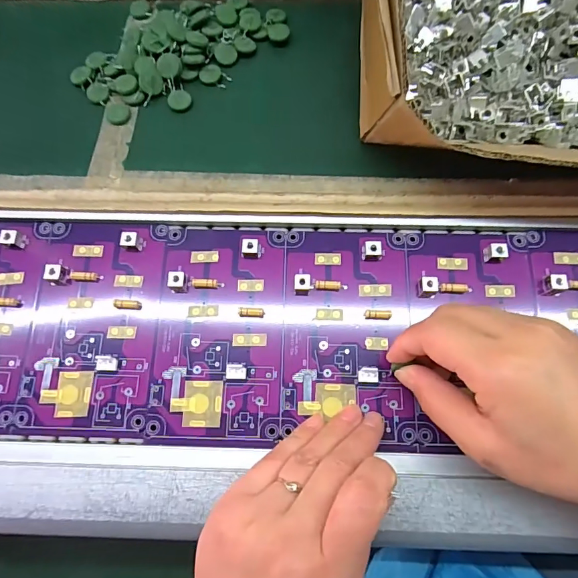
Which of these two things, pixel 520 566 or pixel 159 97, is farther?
pixel 520 566

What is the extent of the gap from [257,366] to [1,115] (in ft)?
0.880

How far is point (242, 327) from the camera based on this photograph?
0.269 meters

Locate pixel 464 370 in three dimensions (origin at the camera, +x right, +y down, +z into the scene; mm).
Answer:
(83, 38, 194)

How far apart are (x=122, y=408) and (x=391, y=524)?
0.172m

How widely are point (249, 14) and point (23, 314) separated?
0.282 meters

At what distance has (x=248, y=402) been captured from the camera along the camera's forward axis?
256 mm

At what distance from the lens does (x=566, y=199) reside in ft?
0.924

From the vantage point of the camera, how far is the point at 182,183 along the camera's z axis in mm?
285

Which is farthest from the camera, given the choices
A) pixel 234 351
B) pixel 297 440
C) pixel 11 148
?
pixel 11 148

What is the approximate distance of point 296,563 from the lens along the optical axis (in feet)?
0.587

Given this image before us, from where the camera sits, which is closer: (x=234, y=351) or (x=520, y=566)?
(x=234, y=351)

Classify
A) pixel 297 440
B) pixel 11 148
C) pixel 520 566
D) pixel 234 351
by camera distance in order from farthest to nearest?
pixel 520 566
pixel 11 148
pixel 234 351
pixel 297 440

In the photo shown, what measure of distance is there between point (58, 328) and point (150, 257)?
75 mm

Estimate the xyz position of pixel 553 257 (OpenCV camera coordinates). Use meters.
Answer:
(0.181, -0.021, 0.281)

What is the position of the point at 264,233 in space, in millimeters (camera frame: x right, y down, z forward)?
(-17, -39, 291)

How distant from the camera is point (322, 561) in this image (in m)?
0.178

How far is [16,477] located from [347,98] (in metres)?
0.328

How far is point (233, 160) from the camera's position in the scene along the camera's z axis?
0.292m

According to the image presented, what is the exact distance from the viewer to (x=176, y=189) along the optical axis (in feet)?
0.932

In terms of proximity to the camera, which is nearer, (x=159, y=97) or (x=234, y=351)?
(x=234, y=351)

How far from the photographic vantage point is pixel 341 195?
0.922 ft

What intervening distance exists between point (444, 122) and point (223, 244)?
167 mm
